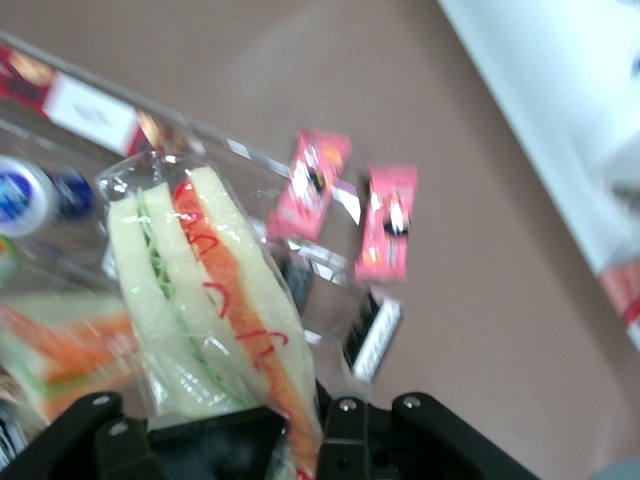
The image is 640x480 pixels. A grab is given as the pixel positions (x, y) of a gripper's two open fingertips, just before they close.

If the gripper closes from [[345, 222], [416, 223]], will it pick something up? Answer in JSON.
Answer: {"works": true}

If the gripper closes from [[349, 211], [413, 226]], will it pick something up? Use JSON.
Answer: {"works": true}

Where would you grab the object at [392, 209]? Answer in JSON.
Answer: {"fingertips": [[352, 219], [410, 225]]}

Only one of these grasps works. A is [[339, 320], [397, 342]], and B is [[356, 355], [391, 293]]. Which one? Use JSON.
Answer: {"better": "A", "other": "finger_hits_object"}

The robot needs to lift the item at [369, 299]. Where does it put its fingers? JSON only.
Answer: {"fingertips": [[335, 322], [399, 345]]}

